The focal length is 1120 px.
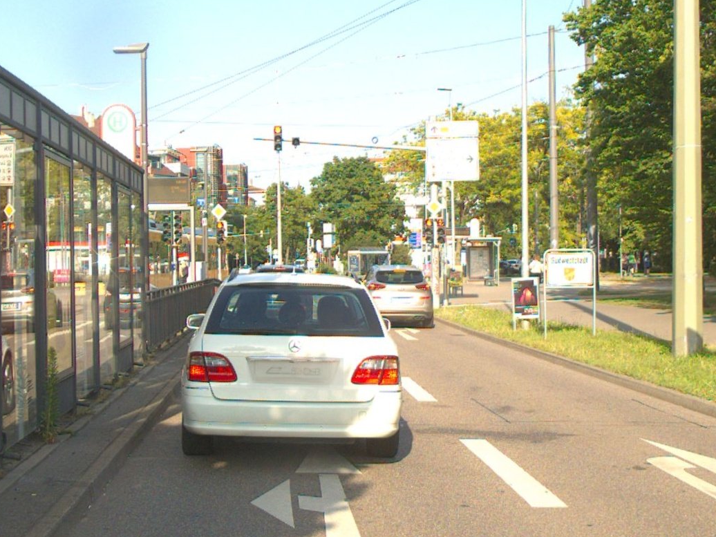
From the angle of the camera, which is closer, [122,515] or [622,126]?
[122,515]

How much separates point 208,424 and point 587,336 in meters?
14.9

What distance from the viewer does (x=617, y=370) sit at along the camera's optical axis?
16.4 metres

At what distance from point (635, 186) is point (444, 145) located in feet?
23.0

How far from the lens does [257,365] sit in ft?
26.6

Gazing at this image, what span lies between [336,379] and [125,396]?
15.1 ft

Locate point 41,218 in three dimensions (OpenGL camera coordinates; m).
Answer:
(-2.47, 0.37, -8.58)

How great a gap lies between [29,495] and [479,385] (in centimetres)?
918

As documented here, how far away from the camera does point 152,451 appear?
9340 millimetres

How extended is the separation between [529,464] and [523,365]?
972 cm

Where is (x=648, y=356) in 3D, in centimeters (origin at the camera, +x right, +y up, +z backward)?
(458, -132, -1789)

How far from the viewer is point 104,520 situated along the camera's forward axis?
6761 mm

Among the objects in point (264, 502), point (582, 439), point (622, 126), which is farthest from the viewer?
point (622, 126)

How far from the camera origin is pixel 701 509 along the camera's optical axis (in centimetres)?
753

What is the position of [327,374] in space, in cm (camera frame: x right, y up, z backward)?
(-22, -74, -816)

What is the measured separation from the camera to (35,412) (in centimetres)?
850

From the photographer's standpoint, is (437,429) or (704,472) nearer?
(704,472)

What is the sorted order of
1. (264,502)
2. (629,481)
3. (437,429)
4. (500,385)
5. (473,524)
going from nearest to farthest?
(473,524) → (264,502) → (629,481) → (437,429) → (500,385)

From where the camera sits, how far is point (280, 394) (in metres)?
8.09

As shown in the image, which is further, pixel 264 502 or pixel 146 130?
pixel 146 130

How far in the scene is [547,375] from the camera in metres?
16.8

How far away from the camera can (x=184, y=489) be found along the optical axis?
25.5 ft

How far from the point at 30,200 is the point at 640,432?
6103mm
